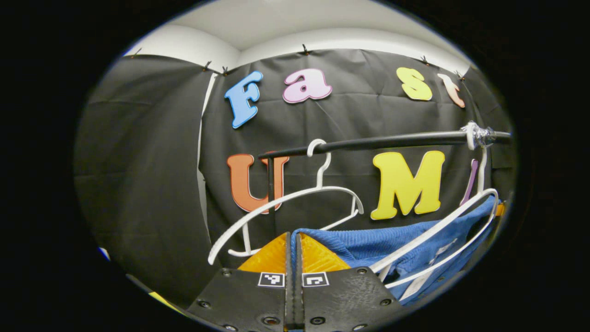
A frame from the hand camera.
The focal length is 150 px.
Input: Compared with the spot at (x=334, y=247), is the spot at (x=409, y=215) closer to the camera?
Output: No.
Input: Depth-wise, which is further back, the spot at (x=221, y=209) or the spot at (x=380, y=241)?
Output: Looking at the spot at (x=221, y=209) and the spot at (x=380, y=241), the one further back is the spot at (x=221, y=209).
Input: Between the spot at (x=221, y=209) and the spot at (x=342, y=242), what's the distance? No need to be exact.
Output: A string stretched from the spot at (x=221, y=209) to the spot at (x=342, y=242) would measure 68 centimeters.
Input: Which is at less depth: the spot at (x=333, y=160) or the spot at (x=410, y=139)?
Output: Of the spot at (x=333, y=160) and the spot at (x=410, y=139), the shallower in depth is the spot at (x=410, y=139).
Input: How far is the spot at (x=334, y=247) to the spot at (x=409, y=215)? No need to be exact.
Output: A straight line from the spot at (x=334, y=247) to the spot at (x=409, y=215) would be 50 centimeters long.
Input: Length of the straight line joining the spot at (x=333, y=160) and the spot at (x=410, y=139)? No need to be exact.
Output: In the real scene, the spot at (x=333, y=160) and the spot at (x=410, y=139) are separated by 40 centimeters, point to point.
